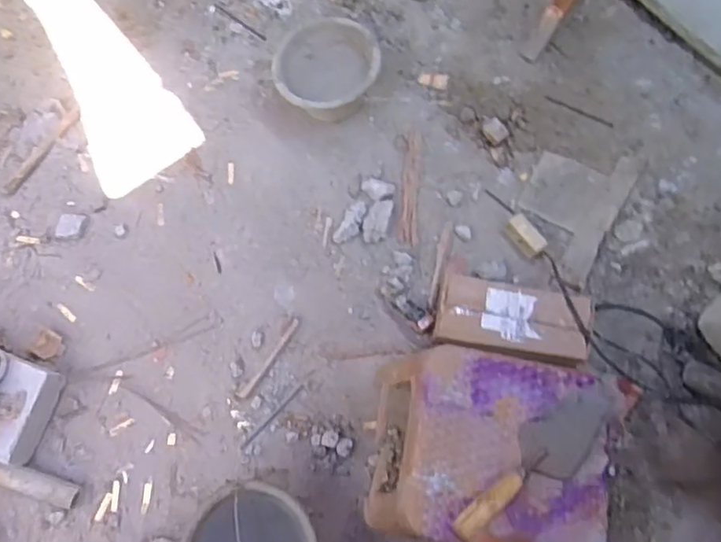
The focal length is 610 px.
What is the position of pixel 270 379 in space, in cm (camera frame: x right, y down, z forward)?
(-20.2, 23.4, 133.0)

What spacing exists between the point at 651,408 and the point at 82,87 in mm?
1533

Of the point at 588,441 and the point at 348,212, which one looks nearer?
the point at 588,441

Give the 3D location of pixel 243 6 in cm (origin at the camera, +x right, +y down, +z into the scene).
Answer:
(-32.7, -73.1, 161.9)

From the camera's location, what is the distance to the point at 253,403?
1.312 metres

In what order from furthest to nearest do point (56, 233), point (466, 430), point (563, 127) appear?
point (563, 127) → point (56, 233) → point (466, 430)

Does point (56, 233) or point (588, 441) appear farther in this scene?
point (56, 233)

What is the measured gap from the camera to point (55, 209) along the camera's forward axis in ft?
4.652

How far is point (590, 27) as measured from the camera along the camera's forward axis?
1.618 meters

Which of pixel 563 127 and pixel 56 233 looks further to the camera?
pixel 563 127

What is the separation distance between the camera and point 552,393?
3.026 feet

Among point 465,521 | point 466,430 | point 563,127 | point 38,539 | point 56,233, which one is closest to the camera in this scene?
point 465,521

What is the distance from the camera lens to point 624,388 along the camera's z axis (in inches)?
52.23

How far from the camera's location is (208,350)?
1347 mm

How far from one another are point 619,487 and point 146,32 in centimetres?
154.6

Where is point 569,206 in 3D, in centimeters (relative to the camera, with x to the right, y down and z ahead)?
(48.7, -15.6, 147.4)

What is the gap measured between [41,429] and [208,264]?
495mm

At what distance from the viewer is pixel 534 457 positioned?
2.946 feet

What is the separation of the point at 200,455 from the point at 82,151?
0.800 metres

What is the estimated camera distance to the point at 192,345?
135.1 cm

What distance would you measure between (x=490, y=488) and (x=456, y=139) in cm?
94.3

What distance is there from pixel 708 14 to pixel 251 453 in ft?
5.125

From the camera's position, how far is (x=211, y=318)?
137.6 cm
